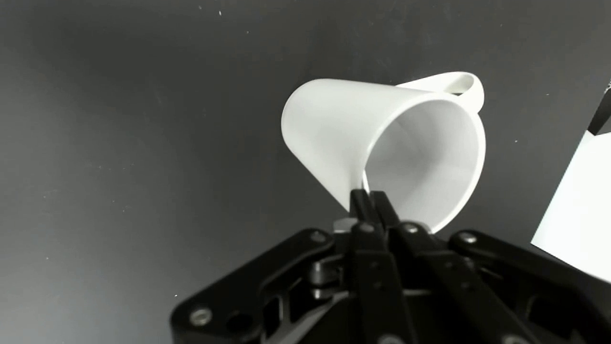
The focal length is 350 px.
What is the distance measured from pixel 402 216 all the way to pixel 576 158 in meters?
0.85

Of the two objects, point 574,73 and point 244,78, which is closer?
point 244,78

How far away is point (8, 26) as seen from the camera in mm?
196

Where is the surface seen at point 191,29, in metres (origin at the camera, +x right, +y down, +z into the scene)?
(-0.077, -0.095, 0.233)

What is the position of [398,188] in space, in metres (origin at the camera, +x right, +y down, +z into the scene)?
(0.060, 0.009, 0.230)

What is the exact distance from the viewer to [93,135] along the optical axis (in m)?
0.23

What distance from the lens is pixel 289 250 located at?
0.11 m

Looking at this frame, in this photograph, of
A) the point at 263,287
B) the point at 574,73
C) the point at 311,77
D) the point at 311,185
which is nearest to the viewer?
the point at 263,287

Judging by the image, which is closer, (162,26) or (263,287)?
(263,287)

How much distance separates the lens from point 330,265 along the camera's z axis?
0.12 meters

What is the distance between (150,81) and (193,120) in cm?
3.8

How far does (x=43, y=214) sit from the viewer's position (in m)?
0.24

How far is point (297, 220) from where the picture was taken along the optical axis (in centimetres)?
32.4

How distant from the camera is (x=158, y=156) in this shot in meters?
0.25

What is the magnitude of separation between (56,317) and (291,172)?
21.2 centimetres

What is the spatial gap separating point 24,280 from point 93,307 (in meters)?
0.05

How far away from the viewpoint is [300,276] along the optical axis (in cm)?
11.2

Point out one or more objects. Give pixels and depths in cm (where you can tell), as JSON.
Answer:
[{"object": "spoon", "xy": [365, 180]}, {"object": "cup", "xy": [329, 120], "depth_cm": 20.2}]
